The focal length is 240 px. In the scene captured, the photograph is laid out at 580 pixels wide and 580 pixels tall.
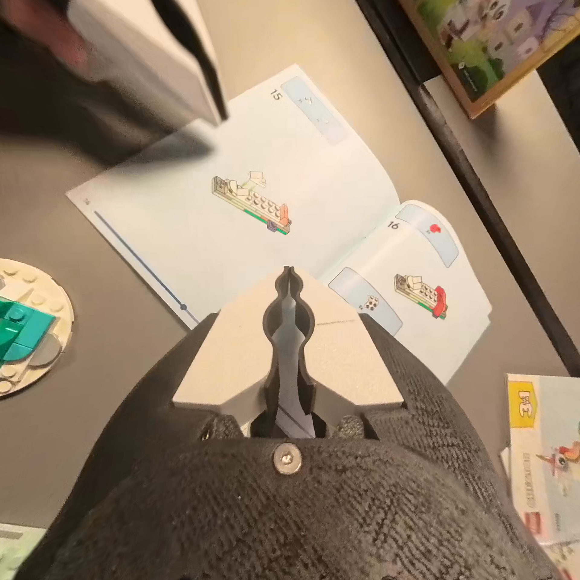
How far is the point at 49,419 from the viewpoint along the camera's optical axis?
0.383ft

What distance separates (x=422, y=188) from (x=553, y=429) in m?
0.232

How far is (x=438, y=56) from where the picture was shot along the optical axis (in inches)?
8.24

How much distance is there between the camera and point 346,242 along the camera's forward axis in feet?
0.558

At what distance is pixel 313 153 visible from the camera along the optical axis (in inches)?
6.77

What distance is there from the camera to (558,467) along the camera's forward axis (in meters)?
0.202

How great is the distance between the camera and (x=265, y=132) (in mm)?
163

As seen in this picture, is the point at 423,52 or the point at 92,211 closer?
the point at 92,211

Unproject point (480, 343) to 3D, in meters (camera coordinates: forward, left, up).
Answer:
(0.197, -0.155, -0.043)

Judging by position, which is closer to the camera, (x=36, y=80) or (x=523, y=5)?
(x=36, y=80)

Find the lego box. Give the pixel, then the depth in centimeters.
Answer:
(489,40), 18.2 centimeters

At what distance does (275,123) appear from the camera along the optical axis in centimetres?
16.6

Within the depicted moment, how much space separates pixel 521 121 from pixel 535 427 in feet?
0.933

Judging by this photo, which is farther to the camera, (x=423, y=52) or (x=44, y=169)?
(x=423, y=52)

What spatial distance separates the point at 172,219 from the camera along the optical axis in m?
0.141

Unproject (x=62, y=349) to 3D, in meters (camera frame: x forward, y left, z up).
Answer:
(0.118, 0.110, -0.029)

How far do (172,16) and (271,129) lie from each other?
2.78 inches

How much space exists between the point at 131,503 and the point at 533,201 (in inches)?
13.60
